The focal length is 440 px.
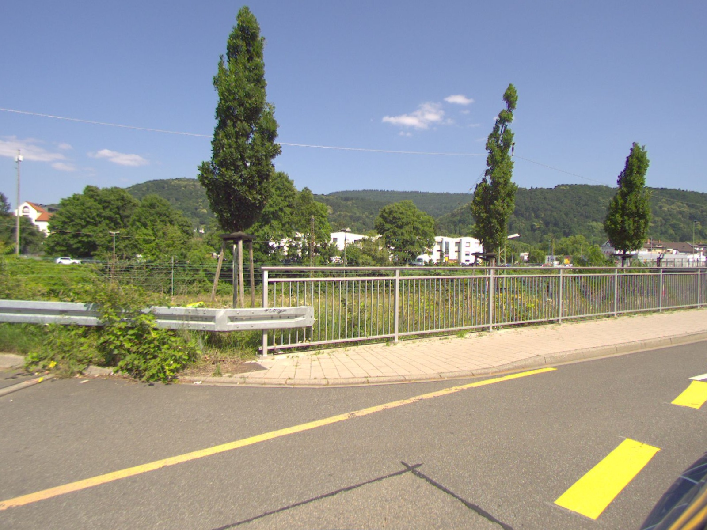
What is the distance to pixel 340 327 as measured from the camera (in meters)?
7.30

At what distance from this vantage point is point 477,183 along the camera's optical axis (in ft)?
40.8

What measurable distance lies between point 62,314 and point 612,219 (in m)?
16.6

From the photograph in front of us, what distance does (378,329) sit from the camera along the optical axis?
316 inches

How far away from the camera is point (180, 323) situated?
607 cm

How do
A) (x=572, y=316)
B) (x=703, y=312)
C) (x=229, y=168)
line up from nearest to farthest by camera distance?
(x=229, y=168) → (x=572, y=316) → (x=703, y=312)

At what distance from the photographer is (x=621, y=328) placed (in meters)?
9.63

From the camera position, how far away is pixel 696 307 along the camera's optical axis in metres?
14.3

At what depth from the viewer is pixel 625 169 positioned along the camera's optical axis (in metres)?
16.3

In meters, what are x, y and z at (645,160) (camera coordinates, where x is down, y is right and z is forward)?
(-3.49, 10.15, 15.56)

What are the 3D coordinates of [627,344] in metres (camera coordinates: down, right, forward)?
(1.36, 4.84, 7.94)

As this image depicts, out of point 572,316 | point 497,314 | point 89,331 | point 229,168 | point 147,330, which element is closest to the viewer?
point 147,330

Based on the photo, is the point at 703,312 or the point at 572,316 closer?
the point at 572,316

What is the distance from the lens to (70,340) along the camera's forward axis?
233 inches

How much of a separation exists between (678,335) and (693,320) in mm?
2804

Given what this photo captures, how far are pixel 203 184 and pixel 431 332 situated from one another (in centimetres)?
520

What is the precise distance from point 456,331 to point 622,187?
11121mm

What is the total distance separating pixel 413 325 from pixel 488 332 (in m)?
1.53

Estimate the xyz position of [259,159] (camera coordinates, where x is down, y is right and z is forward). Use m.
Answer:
(-1.89, -1.76, 8.10)

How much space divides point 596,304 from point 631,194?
220 inches

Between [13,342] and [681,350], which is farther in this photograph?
[681,350]

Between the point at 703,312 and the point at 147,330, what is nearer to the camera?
the point at 147,330

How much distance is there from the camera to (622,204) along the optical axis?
1572 centimetres
